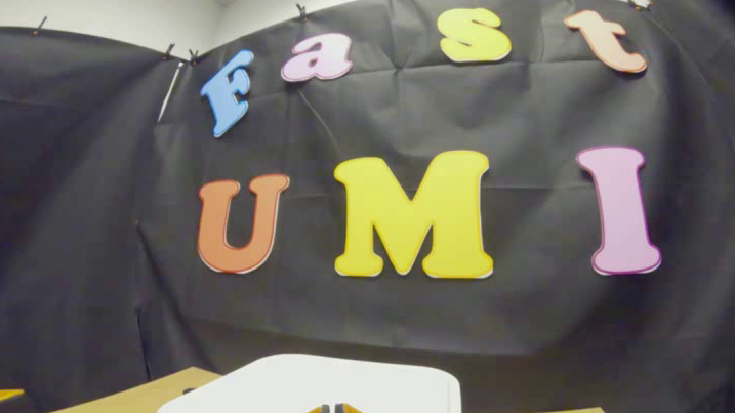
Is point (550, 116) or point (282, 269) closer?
point (550, 116)

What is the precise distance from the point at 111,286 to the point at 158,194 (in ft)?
1.330

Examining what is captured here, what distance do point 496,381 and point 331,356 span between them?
39.0cm

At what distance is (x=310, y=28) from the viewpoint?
95.6cm

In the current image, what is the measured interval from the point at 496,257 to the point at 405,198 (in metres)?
0.241

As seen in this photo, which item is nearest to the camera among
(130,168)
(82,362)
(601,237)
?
(601,237)

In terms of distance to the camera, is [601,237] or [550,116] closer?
[601,237]

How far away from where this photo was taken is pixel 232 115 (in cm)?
95.0

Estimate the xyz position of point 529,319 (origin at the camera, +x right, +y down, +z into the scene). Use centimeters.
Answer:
(33.4, 24.0, 56.2)

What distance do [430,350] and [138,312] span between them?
967 mm

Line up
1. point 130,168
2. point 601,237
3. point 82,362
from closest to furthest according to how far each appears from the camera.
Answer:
1. point 601,237
2. point 82,362
3. point 130,168

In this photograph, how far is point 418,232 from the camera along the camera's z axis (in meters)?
0.686

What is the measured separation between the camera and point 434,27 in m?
0.794

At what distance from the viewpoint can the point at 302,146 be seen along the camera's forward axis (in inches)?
33.03

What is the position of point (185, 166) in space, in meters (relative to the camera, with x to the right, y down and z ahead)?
(-0.612, -0.179, 0.985)

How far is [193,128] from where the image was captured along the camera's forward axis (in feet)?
3.334

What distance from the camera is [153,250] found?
93.7 centimetres

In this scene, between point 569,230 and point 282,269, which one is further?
point 282,269

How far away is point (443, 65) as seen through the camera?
0.756 m

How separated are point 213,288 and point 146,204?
0.492m

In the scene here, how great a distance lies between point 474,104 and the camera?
0.707 metres

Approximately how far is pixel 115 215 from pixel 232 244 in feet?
1.617

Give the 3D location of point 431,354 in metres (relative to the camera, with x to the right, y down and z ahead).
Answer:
(0.143, 0.348, 0.616)
